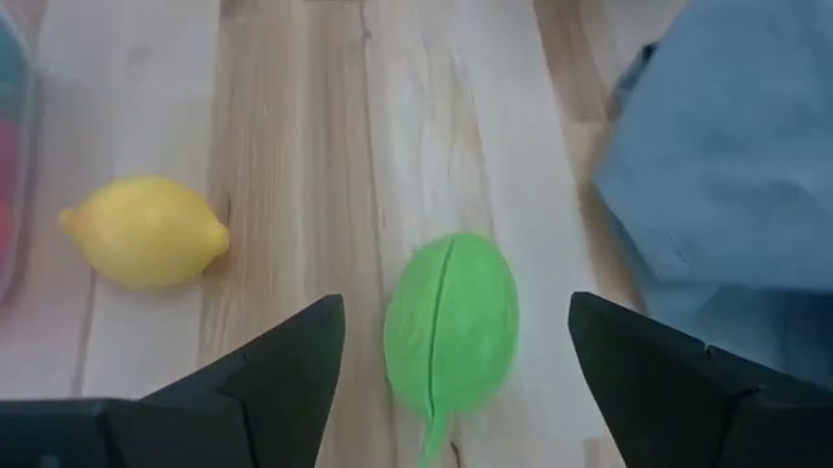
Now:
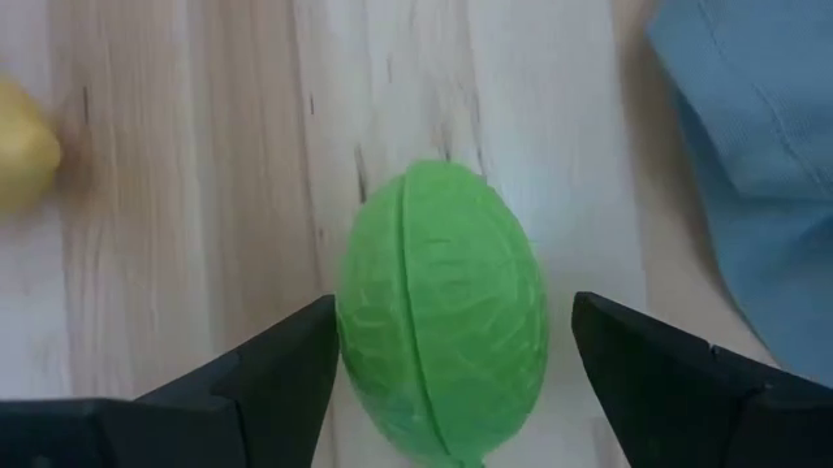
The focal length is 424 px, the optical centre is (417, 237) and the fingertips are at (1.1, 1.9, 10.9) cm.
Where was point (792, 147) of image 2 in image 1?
[682, 253]
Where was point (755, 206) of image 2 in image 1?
[671, 289]
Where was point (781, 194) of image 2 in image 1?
[683, 281]
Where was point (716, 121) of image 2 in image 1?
[638, 236]
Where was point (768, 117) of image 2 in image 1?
[667, 236]
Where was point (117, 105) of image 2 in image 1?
[251, 219]
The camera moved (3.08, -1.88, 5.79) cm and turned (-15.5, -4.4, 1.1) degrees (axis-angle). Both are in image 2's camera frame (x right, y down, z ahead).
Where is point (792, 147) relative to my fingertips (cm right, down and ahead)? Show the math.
Match in image 1: (682, 253)
Lens distortion: small
Without the rotation = (682, 253) rotated by (15.5, 4.4, -1.1) degrees = (738, 128)
Parallax in x = 738 − 792 = -54 px
Pixels from centre = 738 − 417 = 321 px
Depth = (focal length × move right − pixels from centre × move ahead) / parallax = (424 × 3.08 − 321 × 5.79) / (-54) = (1305.92 − 1858.59) / (-54) = -552.67 / (-54) = 10.2 cm
Right of the camera = (x − centre x) × depth / focal length = (792 − 417) × 10.2 / 424 = 9.0 cm
Down from the camera = (y − centre y) × depth / focal length = (147 − 237) × 10.2 / 424 = -2.2 cm
Offset = (right, down, depth) − fingertips = (9.0, -2.2, 10.2) − (1.1, 1.9, 10.9) = (7.9, -4.1, -0.7) cm
Between the fingers? no
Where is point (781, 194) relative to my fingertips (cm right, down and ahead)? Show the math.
Match in image 1: (683, 281)
Lens distortion: small
Without the rotation = (683, 281) rotated by (15.5, 4.4, -1.1) degrees = (734, 159)
Parallax in x = 734 − 781 = -47 px
Pixels from centre = 734 − 417 = 317 px
Depth = (focal length × move right − pixels from centre × move ahead) / parallax = (424 × 3.08 − 317 × 5.79) / (-47) = (1305.92 − 1835.43) / (-47) = -529.51 / (-47) = 11.3 cm
Right of the camera = (x − centre x) × depth / focal length = (781 − 417) × 11.3 / 424 = 9.7 cm
Down from the camera = (y − centre y) × depth / focal length = (194 − 237) × 11.3 / 424 = -1.1 cm
Offset = (right, down, depth) − fingertips = (9.7, -1.1, 11.3) − (1.1, 1.9, 10.9) = (8.6, -3.0, 0.4) cm
Between the fingers? no
